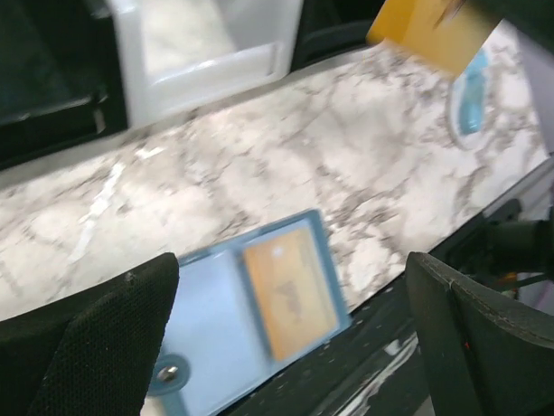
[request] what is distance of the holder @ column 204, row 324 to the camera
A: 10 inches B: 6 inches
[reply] A: 10 inches
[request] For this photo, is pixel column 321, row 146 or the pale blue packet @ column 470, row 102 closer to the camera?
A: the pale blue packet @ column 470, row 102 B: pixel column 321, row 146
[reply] B: pixel column 321, row 146
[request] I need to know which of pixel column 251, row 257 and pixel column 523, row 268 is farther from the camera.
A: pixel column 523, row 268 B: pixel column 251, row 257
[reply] A: pixel column 523, row 268
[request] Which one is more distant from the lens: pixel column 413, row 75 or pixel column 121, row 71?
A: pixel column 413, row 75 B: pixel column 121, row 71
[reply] A: pixel column 413, row 75
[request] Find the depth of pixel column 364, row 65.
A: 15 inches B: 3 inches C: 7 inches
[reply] A: 15 inches
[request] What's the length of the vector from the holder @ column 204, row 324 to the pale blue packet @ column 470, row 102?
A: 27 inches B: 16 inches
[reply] B: 16 inches
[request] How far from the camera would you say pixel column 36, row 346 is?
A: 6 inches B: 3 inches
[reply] B: 3 inches
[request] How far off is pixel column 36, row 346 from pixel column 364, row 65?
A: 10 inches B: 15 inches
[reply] B: 15 inches
